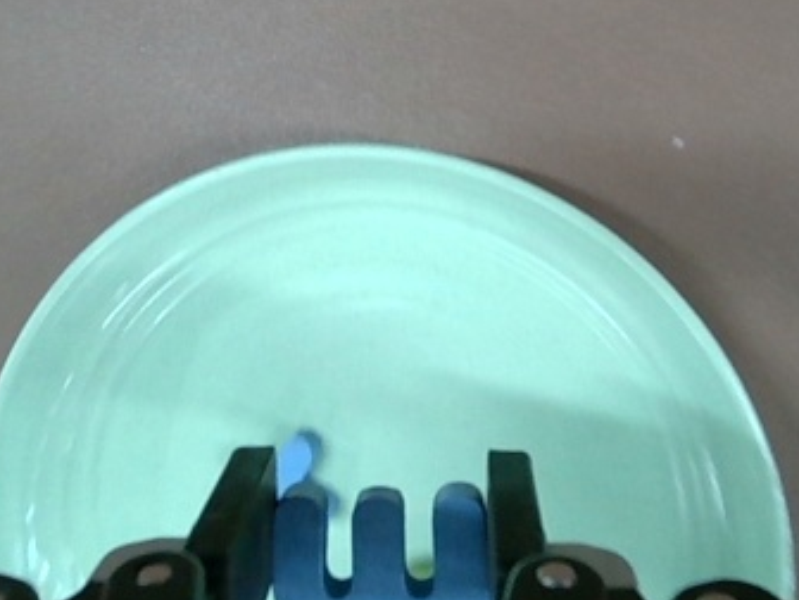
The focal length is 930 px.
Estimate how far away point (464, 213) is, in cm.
22.5
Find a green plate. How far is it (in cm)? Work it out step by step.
Position in the image: (414, 305)
Opposite edges: (4, 372), (737, 377)
Apparent size = √((737 - 4)² + (377 - 372)²) = 733 px
True size ≈ 17.6 cm
Distance = focal length · true size / apparent size = 930 · 17.6 / 733 = 22.3 cm
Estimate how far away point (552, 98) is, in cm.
23.5
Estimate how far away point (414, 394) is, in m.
0.24
